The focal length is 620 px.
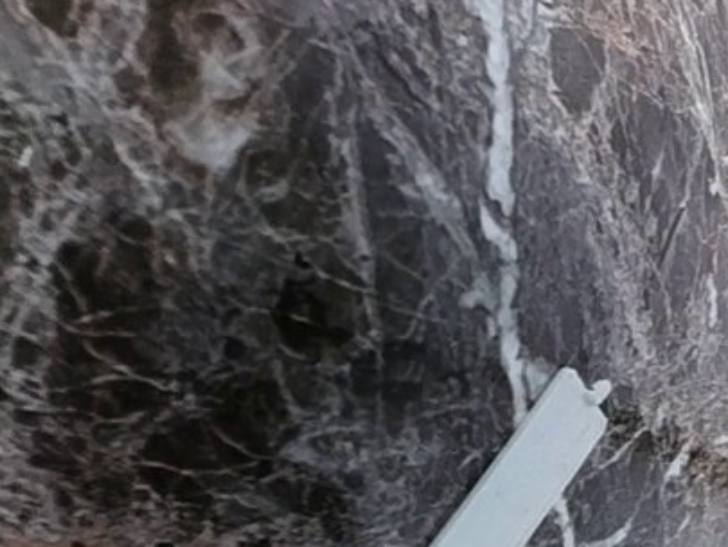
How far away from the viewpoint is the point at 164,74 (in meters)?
0.069

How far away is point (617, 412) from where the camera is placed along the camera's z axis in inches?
5.12

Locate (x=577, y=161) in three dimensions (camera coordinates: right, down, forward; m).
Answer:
(0.039, -0.021, 0.108)

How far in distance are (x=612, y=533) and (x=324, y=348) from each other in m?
0.105

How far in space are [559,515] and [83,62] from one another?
0.413 feet

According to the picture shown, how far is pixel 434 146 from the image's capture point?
91 mm

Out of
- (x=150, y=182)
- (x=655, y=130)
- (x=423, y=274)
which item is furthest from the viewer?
(x=655, y=130)

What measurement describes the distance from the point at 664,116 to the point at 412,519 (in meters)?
0.099

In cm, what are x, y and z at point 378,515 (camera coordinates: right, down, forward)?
(0.2, 4.0, 9.8)

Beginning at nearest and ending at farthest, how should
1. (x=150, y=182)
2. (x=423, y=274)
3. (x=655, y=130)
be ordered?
(x=150, y=182)
(x=423, y=274)
(x=655, y=130)

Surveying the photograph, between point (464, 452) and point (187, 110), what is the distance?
0.073 m

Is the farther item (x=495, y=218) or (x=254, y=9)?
(x=495, y=218)

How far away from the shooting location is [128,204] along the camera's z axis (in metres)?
0.070

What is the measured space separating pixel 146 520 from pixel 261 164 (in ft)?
0.166

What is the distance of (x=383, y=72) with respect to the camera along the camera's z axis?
8.5 centimetres

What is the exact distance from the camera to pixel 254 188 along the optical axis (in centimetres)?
7.8

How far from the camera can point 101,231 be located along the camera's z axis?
6.9 cm

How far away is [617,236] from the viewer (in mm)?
118

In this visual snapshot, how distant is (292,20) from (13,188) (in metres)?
0.041

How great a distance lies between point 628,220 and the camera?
120mm

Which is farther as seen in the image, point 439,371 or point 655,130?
point 655,130

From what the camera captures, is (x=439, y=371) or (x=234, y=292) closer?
(x=234, y=292)

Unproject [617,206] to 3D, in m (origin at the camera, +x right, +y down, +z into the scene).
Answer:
(0.051, -0.014, 0.117)
